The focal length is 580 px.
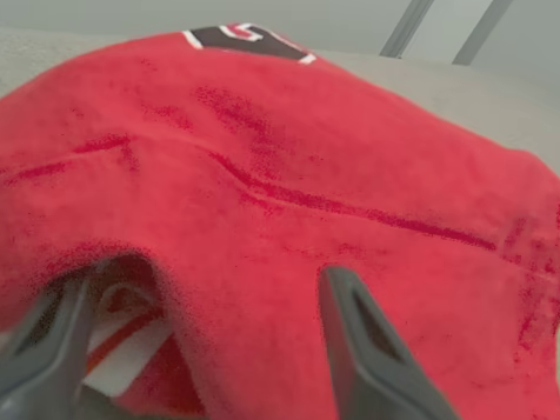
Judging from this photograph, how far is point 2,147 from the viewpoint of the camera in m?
0.108

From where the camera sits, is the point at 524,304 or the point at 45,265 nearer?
the point at 45,265

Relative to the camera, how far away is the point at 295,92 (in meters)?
0.146

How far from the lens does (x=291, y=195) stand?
0.463ft

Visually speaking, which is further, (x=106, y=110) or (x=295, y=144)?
(x=295, y=144)

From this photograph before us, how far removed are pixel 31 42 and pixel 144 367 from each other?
10.27 inches

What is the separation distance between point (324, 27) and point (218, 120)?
992 mm

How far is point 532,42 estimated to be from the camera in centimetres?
115.5

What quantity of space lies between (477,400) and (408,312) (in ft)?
0.115

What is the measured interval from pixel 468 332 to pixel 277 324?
0.069 metres

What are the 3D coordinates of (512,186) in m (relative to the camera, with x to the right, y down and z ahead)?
(0.070, -0.007, 0.184)

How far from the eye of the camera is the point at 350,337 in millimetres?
85

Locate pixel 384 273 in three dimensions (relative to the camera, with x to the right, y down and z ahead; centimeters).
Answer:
(2.7, 1.7, 15.3)

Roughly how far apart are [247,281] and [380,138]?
0.058 metres

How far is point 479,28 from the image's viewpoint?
1229mm

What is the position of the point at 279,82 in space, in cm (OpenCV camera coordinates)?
(0.0, -3.1, 14.6)

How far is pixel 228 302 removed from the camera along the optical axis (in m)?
0.116

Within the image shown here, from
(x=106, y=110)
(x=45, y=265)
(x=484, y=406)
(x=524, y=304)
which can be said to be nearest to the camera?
(x=45, y=265)

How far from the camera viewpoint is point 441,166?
168 millimetres

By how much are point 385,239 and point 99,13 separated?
676mm

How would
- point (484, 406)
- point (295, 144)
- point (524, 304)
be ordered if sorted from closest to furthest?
point (295, 144)
point (484, 406)
point (524, 304)

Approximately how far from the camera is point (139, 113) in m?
0.123

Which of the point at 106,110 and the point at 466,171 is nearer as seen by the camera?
the point at 106,110
